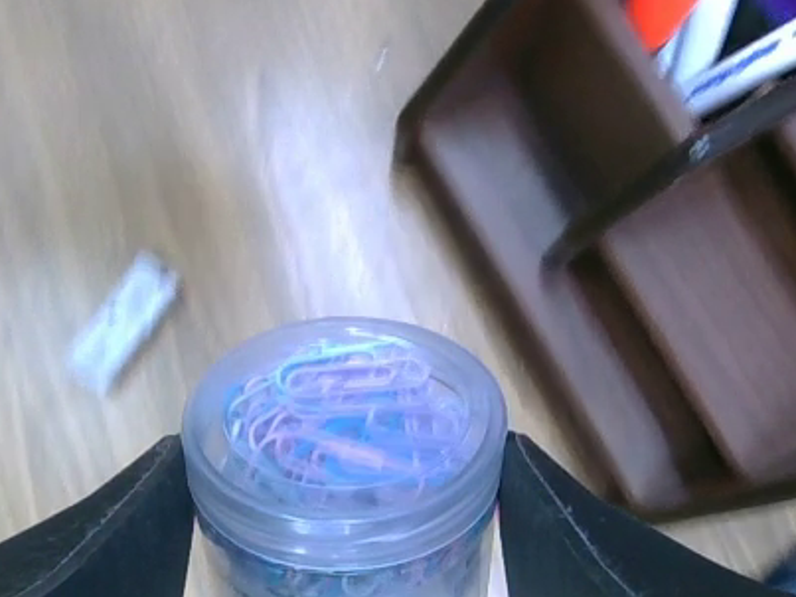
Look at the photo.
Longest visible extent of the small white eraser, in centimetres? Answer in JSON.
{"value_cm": 6.0}
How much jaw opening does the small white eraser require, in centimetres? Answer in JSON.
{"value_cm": 2.5}
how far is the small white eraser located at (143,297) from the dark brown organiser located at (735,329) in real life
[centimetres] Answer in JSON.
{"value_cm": 23.1}
